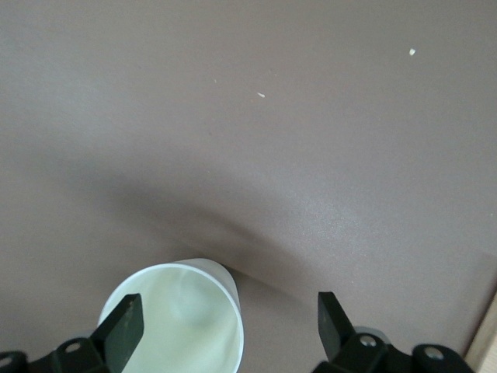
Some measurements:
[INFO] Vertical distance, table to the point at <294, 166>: 0 mm
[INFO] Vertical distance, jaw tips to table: 68 mm
